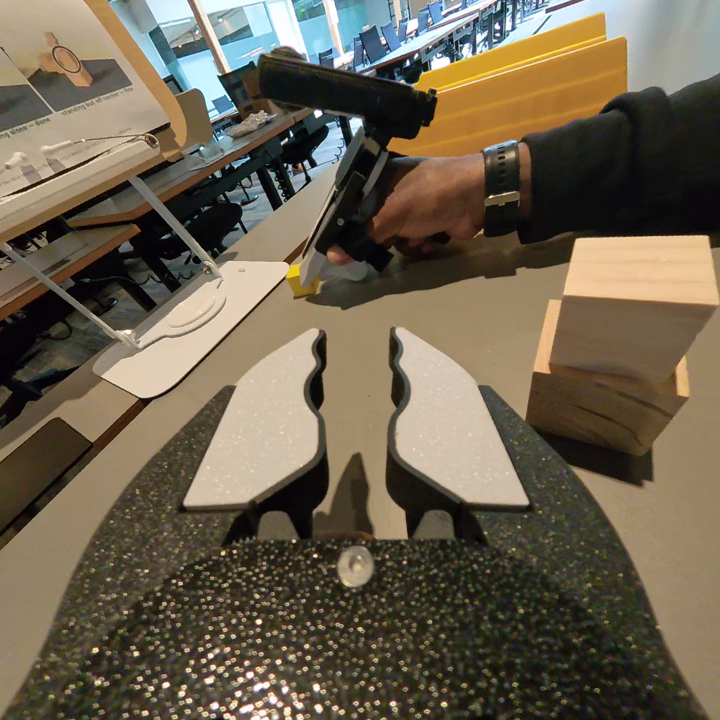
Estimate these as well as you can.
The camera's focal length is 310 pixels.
1. Determine whether point [247, 76] is positioned at a distance of less than 5300 mm from the camera. Answer in JSON.
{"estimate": true}
2. Determine whether the yellow cube at [295, 280] is positioned at a distance of less than 500 mm from the camera. Answer in JSON.
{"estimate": true}
3. Determine whether point [21, 400] is positioned at a distance of less than 820 mm from the camera. Answer in JSON.
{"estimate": false}
4. Determine whether point [608, 7] is positioned at a distance of less than 680 mm from the camera. Answer in JSON.
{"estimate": false}
5. Determine whether point [119, 402] is positioned at a distance of less than 200 mm from the camera. Answer in JSON.
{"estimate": false}
6. Determine whether point [294, 52] is positioned at a distance of less than 1400 mm from the camera. Answer in JSON.
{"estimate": false}
